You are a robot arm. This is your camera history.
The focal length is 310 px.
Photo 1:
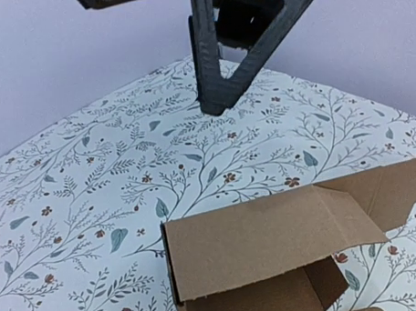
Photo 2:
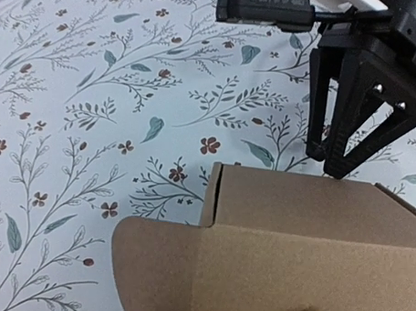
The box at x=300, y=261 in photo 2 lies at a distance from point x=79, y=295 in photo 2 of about 6.5 inches.
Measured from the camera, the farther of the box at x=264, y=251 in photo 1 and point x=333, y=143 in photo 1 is point x=333, y=143 in photo 1.
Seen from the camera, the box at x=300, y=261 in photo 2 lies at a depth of 3.6 inches.
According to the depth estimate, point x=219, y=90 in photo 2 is 11.1 inches from the camera.
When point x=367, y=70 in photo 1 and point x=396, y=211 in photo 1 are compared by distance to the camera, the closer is point x=396, y=211 in photo 1.
